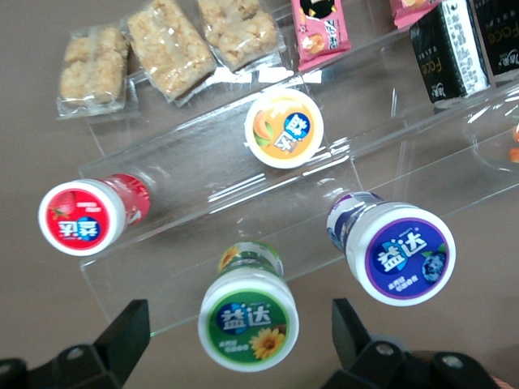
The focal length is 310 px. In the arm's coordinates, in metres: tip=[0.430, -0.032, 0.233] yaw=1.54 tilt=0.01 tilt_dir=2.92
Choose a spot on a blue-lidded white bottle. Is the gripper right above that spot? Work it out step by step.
Blue-lidded white bottle: at (401, 254)
Spot straight below the gripper: (244, 293)
Gap right in the picture ≈ 0.082 m
Gap up in the picture ≈ 0.020 m
Picture right, in the arm's axes = (cos(yaw), sin(yaw)) = (cos(1.54), sin(1.54)) = (0.031, 1.000)
Picture up, in the arm's axes = (-sin(yaw), cos(yaw)) = (-1.000, 0.031)
Move = gap right · picture right + gap up · picture up = 0.082 · (0.031, 1.000) + 0.020 · (-1.000, 0.031) = (-0.017, 0.083) m
Target = tip + move = (0.430, -0.032) + (-0.017, 0.083) = (0.413, 0.051) m
Distance to move = √((-0.017)² + 0.083²) = 0.085 m
Lined up (within 0.02 m)? 0.085 ≥ 0.02, so no
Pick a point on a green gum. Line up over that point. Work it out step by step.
Green gum: at (249, 318)
Spot straight below the gripper: (244, 293)
Gap right in the picture ≈ 0.002 m
Gap up in the picture ≈ -0.014 m
Picture right, in the arm's axes = (cos(yaw), sin(yaw)) = (cos(1.54), sin(1.54)) = (0.031, 1.000)
Picture up, in the arm's axes = (-sin(yaw), cos(yaw)) = (-1.000, 0.031)
Move = gap right · picture right + gap up · picture up = 0.002 · (0.031, 1.000) + (-0.014) · (-1.000, 0.031) = (0.014, 0.002) m
Target = tip + move = (0.430, -0.032) + (0.014, 0.002) = (0.444, -0.030) m
Distance to move = √(0.014² + 0.002²) = 0.014 m
Lined up to begin with (within 0.02 m)? 0.014 < 0.02, so yes
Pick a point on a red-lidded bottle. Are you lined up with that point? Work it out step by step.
Red-lidded bottle: at (83, 217)
Spot straight below the gripper: (244, 293)
Gap right in the picture ≈ -0.117 m
Gap up in the picture ≈ 0.031 m
Picture right, in the arm's axes = (cos(yaw), sin(yaw)) = (cos(1.54), sin(1.54)) = (0.031, 1.000)
Picture up, in the arm's axes = (-sin(yaw), cos(yaw)) = (-1.000, 0.031)
Move = gap right · picture right + gap up · picture up = -0.117 · (0.031, 1.000) + 0.031 · (-1.000, 0.031) = (-0.035, -0.116) m
Target = tip + move = (0.430, -0.032) + (-0.035, -0.116) = (0.395, -0.148) m
Distance to move = √((-0.035)² + (-0.116)²) = 0.121 m
Lined up (within 0.02 m)? 0.121 ≥ 0.02, so no
